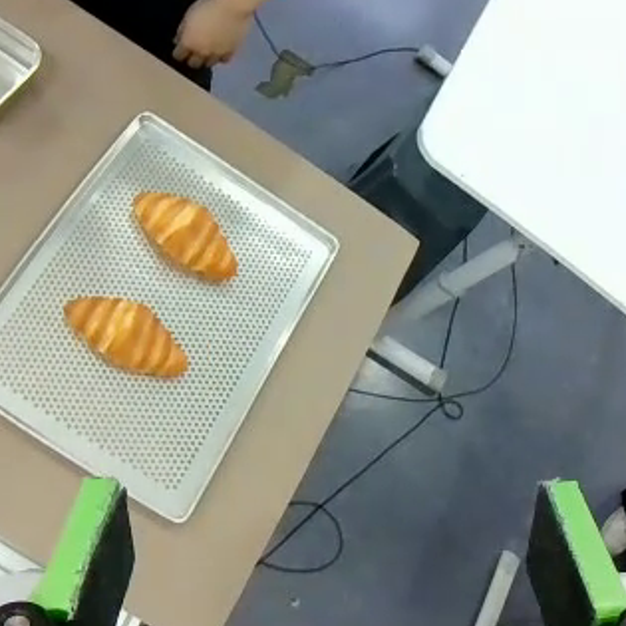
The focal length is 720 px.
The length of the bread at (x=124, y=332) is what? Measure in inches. Somewhere around 4.9 in.
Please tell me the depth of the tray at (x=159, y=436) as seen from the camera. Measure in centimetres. 76.6 cm, roughly.
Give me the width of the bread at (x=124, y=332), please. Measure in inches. Around 2.9 in, I'd say.
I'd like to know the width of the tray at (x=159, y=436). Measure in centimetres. About 30.9 cm.
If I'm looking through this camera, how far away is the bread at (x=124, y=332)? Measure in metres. Maybe 0.741 m.
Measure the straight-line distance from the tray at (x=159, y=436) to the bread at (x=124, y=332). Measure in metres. Roughly 0.122 m.
